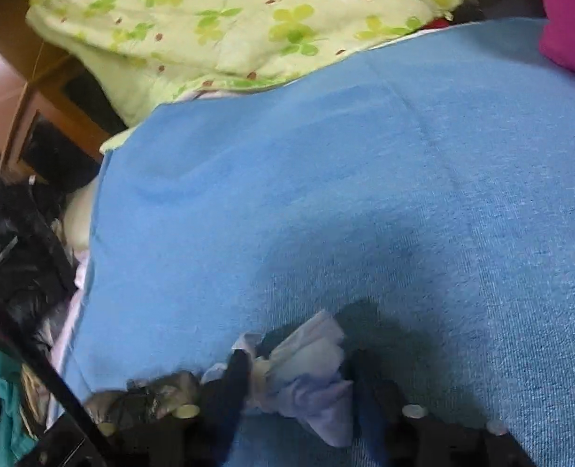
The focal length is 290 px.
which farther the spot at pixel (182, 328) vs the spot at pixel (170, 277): the spot at pixel (170, 277)
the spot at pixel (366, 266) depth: 13.8 cm
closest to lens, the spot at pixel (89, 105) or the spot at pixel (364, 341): the spot at pixel (364, 341)
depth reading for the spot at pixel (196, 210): 28.6 cm
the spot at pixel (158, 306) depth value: 23.0 cm
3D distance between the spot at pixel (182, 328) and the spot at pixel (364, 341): 13.7 cm
